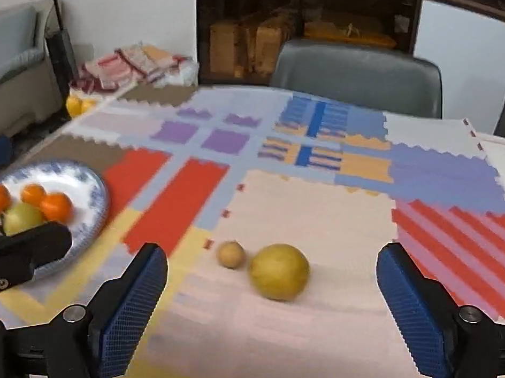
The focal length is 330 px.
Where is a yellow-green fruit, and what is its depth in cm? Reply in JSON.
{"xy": [277, 268], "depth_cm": 25.2}
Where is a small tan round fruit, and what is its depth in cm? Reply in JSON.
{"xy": [229, 251], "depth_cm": 28.8}
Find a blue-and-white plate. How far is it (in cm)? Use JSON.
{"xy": [66, 176], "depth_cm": 38.2}
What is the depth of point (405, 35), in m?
1.127
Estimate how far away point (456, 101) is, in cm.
103.7
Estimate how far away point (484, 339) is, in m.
0.059
